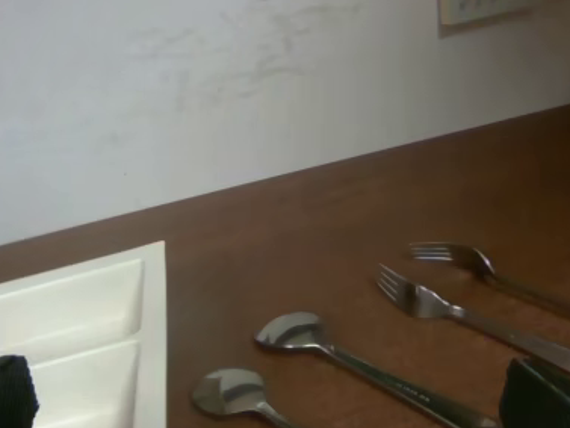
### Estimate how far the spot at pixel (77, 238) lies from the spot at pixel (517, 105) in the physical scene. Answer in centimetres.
Looks like 60.4 centimetres.

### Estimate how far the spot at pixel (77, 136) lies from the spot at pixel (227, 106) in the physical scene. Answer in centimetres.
Looks like 18.3 centimetres.

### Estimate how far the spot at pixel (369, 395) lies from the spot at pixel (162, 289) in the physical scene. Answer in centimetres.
Looks like 16.6 centimetres.

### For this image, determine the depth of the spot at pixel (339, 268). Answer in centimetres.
Around 44.1 centimetres.

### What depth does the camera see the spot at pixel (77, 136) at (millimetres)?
Around 572 millimetres.

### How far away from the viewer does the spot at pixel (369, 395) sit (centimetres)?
The camera is 31.3 centimetres from the spot at pixel (369, 395).

